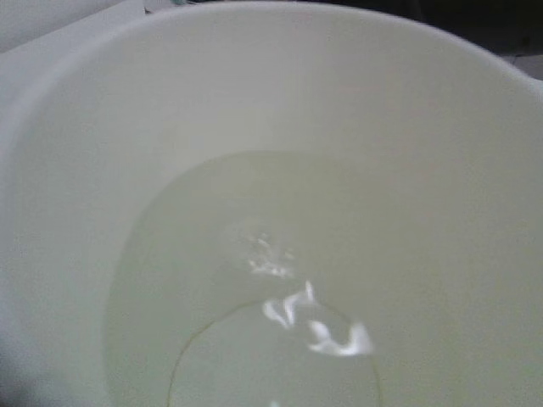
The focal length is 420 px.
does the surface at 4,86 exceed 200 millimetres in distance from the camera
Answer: yes
